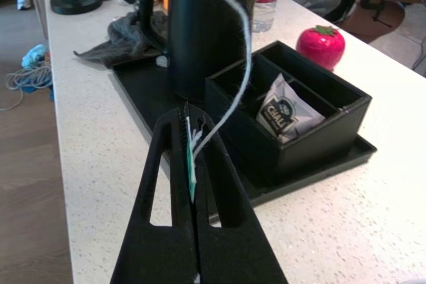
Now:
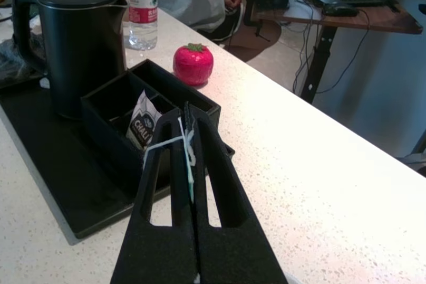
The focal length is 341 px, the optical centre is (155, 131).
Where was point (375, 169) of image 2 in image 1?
out of view
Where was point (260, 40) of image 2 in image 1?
[378, 26]
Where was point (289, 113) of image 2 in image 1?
out of view
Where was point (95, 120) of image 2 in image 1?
[222, 102]
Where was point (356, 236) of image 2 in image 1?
out of view
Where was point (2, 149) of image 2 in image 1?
[123, 125]
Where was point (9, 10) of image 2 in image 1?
out of view
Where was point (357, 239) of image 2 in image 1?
out of view
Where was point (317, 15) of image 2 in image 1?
out of view
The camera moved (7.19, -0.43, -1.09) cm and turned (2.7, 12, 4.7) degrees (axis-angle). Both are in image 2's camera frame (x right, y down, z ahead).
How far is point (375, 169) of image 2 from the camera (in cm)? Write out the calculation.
Same point in image 1: out of view, so can't triangulate
Depth by eye ≈ 46.8 cm
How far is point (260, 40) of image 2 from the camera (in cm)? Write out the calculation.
Same point in image 1: (378, 26)
Lens distortion: small
Corrected for the turn = (378, 26) rotated by (-2.7, -12, -4.7) degrees = (278, 40)
Parallax in x = 278 − 260 = 18 px
Pixels from centre = 278 − 155 = 123 px
Depth = (focal length × move right − pixels from centre × move ahead) / parallax = (341 × 7.19 − 123 × (-1.09)) / 18 = (2451.79 − (-134.07)) / 18 = 2585.86 / 18 = 143.7 cm
